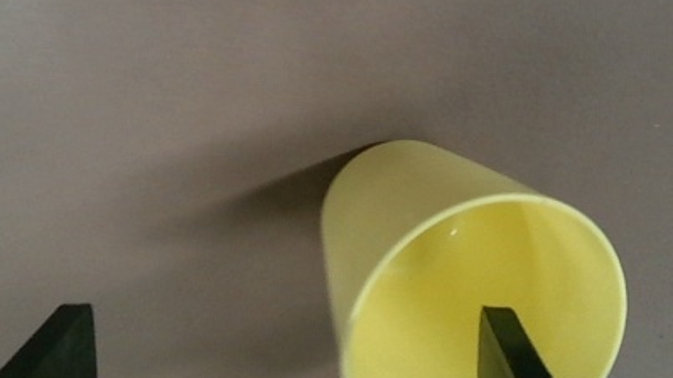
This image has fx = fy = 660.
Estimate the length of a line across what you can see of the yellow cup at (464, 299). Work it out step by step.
True span ≈ 7.7 cm
Edges: (334, 318), (623, 277)
Apparent span = √((623 − 334)² + (318 − 277)²) = 292 px
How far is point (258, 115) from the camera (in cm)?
22.8
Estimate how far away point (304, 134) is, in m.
0.23
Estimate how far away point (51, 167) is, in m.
0.22
